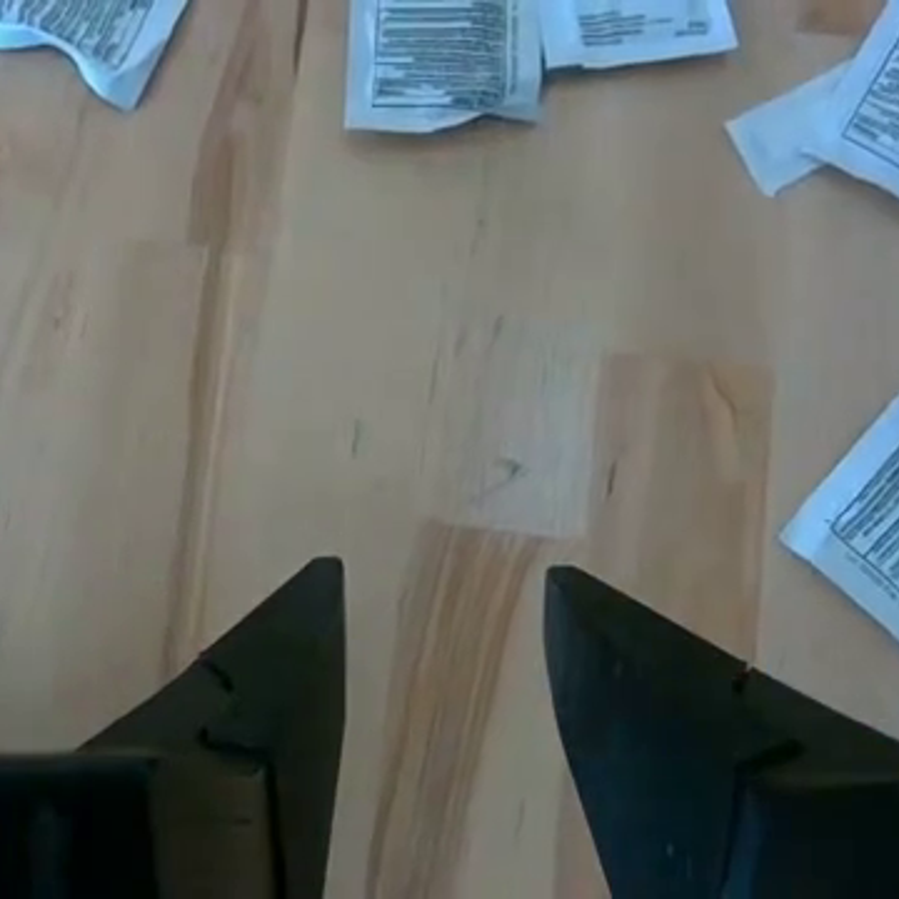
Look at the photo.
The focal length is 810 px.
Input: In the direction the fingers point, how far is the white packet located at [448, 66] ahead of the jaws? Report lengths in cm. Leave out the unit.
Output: 13.8
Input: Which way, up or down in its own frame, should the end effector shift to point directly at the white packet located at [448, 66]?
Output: up
